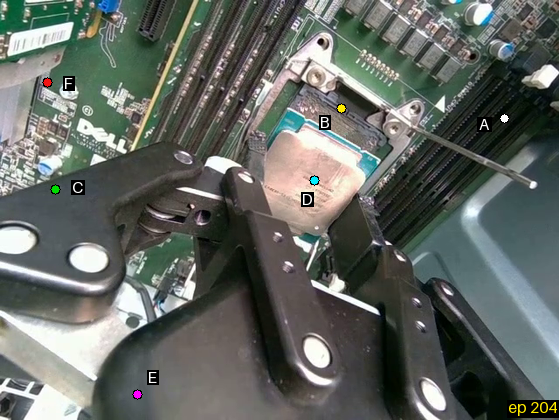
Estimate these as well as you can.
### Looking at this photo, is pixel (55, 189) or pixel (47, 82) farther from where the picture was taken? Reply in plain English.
Of pixel (55, 189) and pixel (47, 82), the camera is farther from pixel (47, 82).

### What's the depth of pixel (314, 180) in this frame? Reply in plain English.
Pixel (314, 180) is at a depth of 14.2 cm.

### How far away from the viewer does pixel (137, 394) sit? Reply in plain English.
From the lens, pixel (137, 394) is about 4.7 cm away.

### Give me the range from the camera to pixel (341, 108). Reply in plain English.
The distance from the camera to pixel (341, 108) is 16.8 cm.

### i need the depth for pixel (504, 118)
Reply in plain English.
Measured from the camera, pixel (504, 118) is 16.9 cm away.

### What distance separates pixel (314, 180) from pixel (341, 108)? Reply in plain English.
Pixel (314, 180) and pixel (341, 108) are 4.8 cm apart.

